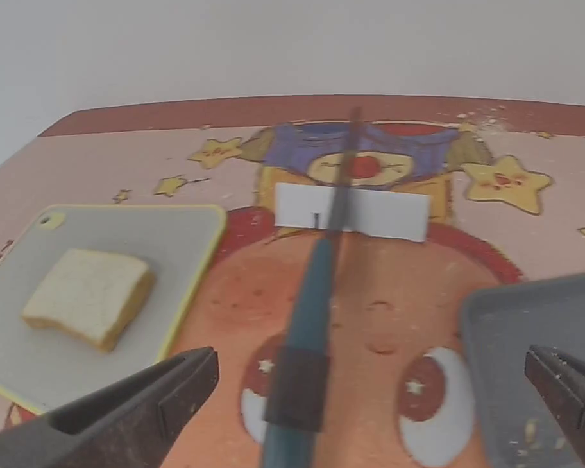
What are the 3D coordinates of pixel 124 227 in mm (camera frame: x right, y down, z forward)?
(-158, -3, 309)

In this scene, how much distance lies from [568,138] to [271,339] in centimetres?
36.0

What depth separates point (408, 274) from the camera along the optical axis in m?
0.213

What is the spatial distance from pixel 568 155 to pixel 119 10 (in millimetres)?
670

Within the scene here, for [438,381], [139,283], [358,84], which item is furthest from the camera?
[358,84]

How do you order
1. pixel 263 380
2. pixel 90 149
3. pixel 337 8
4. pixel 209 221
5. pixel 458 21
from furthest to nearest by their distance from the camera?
1. pixel 90 149
2. pixel 337 8
3. pixel 458 21
4. pixel 209 221
5. pixel 263 380

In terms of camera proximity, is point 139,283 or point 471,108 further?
point 471,108

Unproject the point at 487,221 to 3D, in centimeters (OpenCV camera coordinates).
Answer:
(14.9, -0.7, 22.7)

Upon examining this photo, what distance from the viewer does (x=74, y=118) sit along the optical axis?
0.619 meters

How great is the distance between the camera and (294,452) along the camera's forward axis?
0.118 meters

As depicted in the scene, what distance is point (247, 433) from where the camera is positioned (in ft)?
0.549

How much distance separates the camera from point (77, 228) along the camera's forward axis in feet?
1.069

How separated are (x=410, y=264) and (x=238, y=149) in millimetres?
244

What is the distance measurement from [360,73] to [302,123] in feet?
0.370

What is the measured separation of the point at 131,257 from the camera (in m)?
0.260

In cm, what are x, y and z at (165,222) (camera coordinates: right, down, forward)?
(-11.4, -0.9, 30.2)

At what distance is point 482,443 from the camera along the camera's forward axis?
132 mm

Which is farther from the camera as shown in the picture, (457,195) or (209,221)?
(209,221)

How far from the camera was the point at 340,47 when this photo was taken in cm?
39.3

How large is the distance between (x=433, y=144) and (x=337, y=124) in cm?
12.0

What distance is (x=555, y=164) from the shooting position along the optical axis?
25.2cm

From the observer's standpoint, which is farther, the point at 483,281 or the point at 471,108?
the point at 471,108

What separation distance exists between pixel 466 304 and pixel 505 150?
0.662ft
